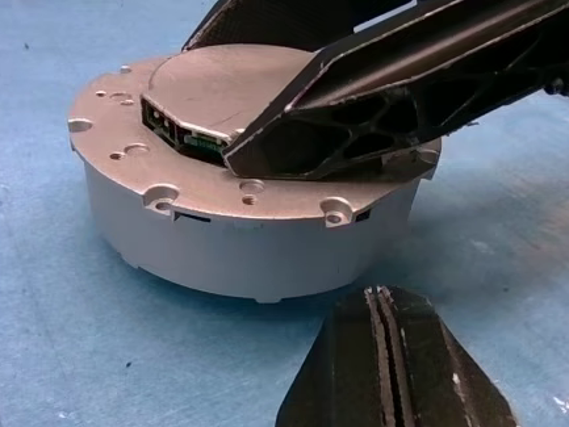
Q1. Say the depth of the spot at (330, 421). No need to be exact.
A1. 6 cm.

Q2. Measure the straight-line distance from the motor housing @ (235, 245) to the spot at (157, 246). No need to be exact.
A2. 2 cm.

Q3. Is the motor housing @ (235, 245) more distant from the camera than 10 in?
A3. No.

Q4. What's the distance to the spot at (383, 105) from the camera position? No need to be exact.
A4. 10 cm.

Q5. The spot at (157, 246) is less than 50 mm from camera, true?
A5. No.

